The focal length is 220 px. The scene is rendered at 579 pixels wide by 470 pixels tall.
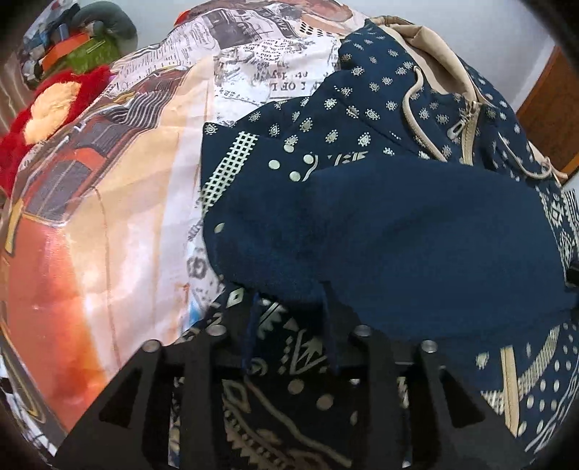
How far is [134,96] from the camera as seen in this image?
15.5 centimetres

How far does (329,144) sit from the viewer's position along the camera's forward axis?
0.157 meters

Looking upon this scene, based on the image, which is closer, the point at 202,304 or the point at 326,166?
the point at 202,304

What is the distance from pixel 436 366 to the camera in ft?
0.175

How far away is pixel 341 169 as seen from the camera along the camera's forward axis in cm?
13.0

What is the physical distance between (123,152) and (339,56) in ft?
0.657

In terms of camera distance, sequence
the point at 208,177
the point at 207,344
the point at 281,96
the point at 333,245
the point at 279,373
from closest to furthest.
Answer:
the point at 207,344, the point at 279,373, the point at 333,245, the point at 208,177, the point at 281,96

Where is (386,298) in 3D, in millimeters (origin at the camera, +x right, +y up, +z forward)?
(48, -32, 101)

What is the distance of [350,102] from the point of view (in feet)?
0.494

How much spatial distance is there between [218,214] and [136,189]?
63mm

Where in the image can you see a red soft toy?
(43, 105)

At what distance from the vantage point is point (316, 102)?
16.1cm

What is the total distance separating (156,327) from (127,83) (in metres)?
0.286

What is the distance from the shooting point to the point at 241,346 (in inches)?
2.78

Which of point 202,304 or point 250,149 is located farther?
point 250,149

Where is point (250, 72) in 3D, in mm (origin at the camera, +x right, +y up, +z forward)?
(-39, 159, 176)

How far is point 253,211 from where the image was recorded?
13.0 cm

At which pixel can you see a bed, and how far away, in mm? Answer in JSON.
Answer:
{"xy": [109, 203], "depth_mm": 107}

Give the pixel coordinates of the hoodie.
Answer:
(416,231)
